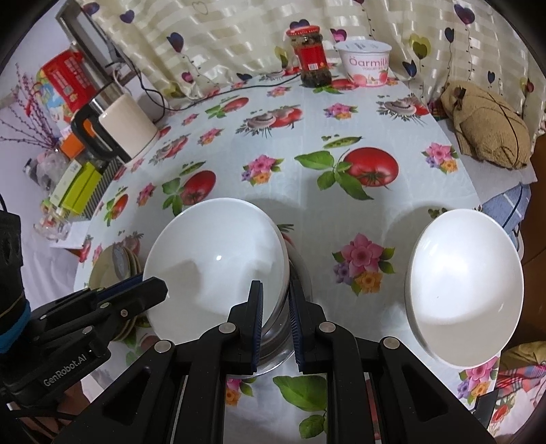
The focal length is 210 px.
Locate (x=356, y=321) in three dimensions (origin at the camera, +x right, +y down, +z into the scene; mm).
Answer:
(71, 74, 155)

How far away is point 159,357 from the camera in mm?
57

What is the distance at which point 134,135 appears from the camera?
0.42 m

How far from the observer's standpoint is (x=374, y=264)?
0.563 feet

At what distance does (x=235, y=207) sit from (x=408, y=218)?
16.5 cm

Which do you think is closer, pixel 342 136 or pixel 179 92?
pixel 342 136

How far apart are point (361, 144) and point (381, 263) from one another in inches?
6.32

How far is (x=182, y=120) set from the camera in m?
0.48

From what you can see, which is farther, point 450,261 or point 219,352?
point 450,261

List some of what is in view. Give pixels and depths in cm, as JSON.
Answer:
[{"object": "red jar", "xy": [310, 59], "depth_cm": 29.2}, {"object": "white yogurt tub", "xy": [364, 67], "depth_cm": 27.0}]

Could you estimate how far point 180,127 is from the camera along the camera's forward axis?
0.46m

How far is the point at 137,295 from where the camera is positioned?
0.377 ft

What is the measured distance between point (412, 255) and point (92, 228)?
0.63 meters

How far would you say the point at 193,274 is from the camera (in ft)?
0.55

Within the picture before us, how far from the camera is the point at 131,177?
42.6 cm

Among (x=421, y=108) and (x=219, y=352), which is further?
(x=421, y=108)

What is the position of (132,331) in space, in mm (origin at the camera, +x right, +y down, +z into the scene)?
(-196, 138, 222)

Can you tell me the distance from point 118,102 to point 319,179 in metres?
0.52
